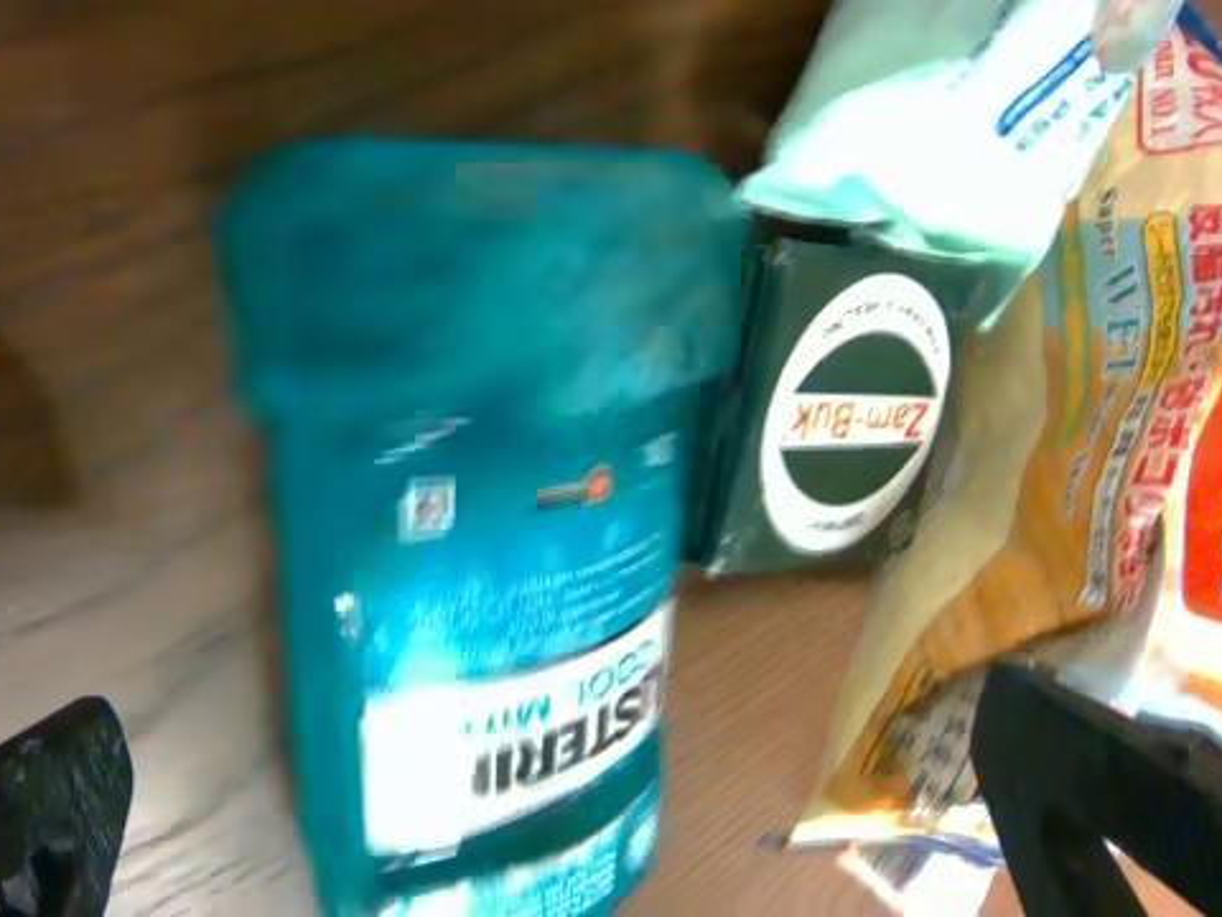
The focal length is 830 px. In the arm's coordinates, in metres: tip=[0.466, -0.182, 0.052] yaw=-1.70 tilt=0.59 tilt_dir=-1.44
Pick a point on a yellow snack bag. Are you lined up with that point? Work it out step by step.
Yellow snack bag: pixel (1149, 436)
Where the gripper would land: (426, 657)
Offset right in the image ≈ 0.131 m
Offset up in the image ≈ 0.021 m
Image right, in the arm's axes = (cos(yaw), sin(yaw)) = (cos(-1.70), sin(-1.70)) = (-0.129, -0.992)
Image up, in the arm's axes = (-sin(yaw), cos(yaw)) = (0.992, -0.129)
Move = offset right × image right + offset up × image up = 0.131 × (-0.129, -0.992) + 0.021 × (0.992, -0.129) = (0.004, -0.133) m
Target = tip + move = (0.466, -0.182) + (0.004, -0.133) = (0.470, -0.315) m
Distance to move = √(0.004² + (-0.133)²) = 0.133 m
Lined up (within 0.02 m)? 0.133 ≥ 0.02, so no
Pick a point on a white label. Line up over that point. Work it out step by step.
White label: pixel (423, 510)
Where the gripper would land: (426, 657)
Offset right in the image ≈ 0.000 m
Offset up in the image ≈ 0.021 m
Image right, in the arm's axes = (cos(yaw), sin(yaw)) = (cos(-1.70), sin(-1.70)) = (-0.129, -0.992)
Image up, in the arm's axes = (-sin(yaw), cos(yaw)) = (0.992, -0.129)
Move = offset right × image right + offset up × image up = 0.000 × (-0.129, -0.992) + 0.021 × (0.992, -0.129) = (0.021, -0.003) m
Target = tip + move = (0.466, -0.182) + (0.021, -0.003) = (0.487, -0.185) m
Distance to move = √(0.021² + (-0.003)²) = 0.021 m
Lined up before moving (within 0.02 m)? 0.021 ≥ 0.02, so no
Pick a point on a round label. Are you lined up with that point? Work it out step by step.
Round label: pixel (841, 406)
Where the gripper would land: (426, 657)
Offset right in the image ≈ 0.093 m
Offset up in the image ≈ 0.024 m
Image right, in the arm's axes = (cos(yaw), sin(yaw)) = (cos(-1.70), sin(-1.70)) = (-0.129, -0.992)
Image up, in the arm's axes = (-sin(yaw), cos(yaw)) = (0.992, -0.129)
Move = offset right × image right + offset up × image up = 0.093 × (-0.129, -0.992) + 0.024 × (0.992, -0.129) = (0.012, -0.095) m
Target = tip + move = (0.466, -0.182) + (0.012, -0.095) = (0.478, -0.277) m
Distance to move = √(0.012² + (-0.095)²) = 0.096 m
Lined up (within 0.02 m)? 0.096 ≥ 0.02, so no
